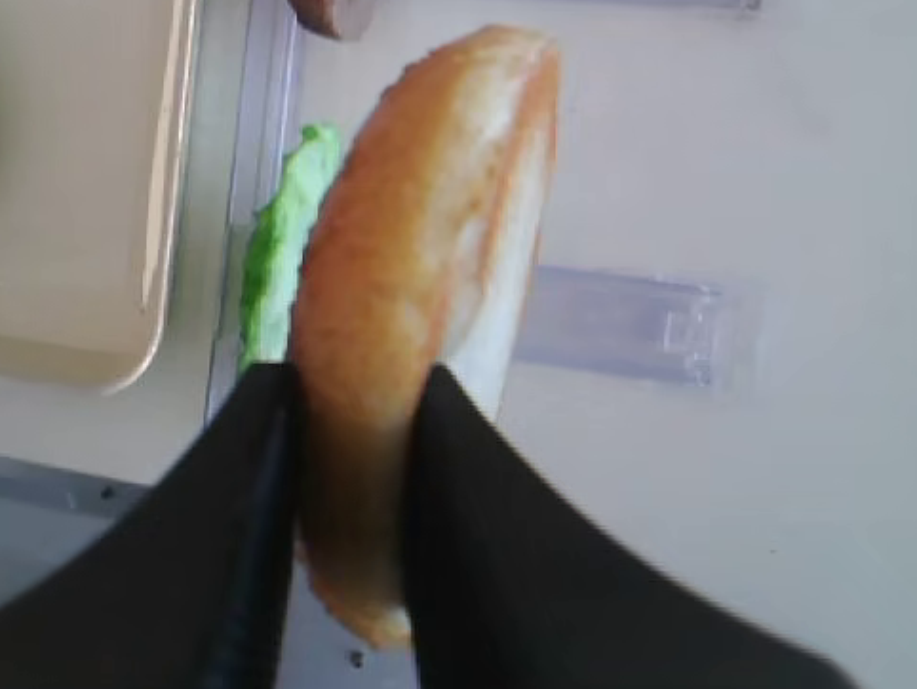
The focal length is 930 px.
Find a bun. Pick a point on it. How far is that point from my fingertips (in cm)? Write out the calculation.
Where the fingertips would meet: at (346, 425), depth ≈ 12.2 cm
Bun: at (417, 263), depth ≈ 10.7 cm
Ahead = object depth - fingertip depth = 10.7 - 12.2 = -1.5 cm
Right of the fingertips ≈ 0.8 cm
Down from the fingertips ≈ -2.2 cm
Straight-line distance = sqrt(ahead^2 + right^2 + down^2) = sqrt((-1.5)^2 + 0.8^2 + (-2.2)^2) = 2.8 cm
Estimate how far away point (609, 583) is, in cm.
7.0
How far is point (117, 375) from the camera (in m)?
0.334
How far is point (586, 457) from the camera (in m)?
0.320
